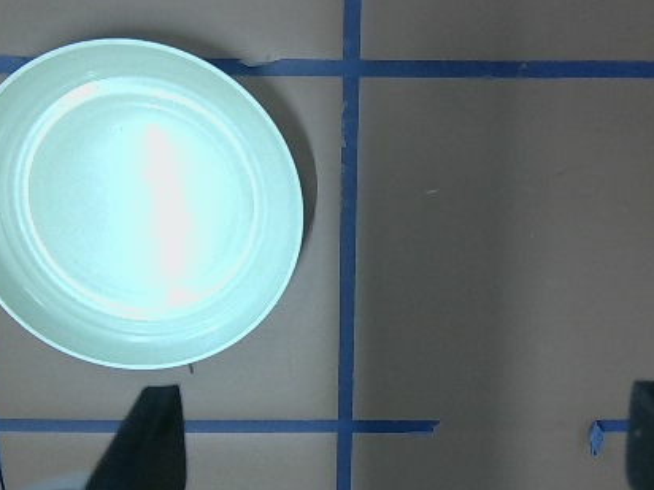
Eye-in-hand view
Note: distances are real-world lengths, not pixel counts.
How far do you reckon pixel 372,78 is from pixel 303,270? A rough figure will do.

approximately 13 centimeters

How far from the camera would you say pixel 303,270 is? A rough figure will do.

approximately 47 centimeters

Can you tell how far pixel 273,476 is from the camera? A rough figure will do.

approximately 52 centimeters

distance camera pixel 567,132
A rough figure will do.

approximately 44 centimeters

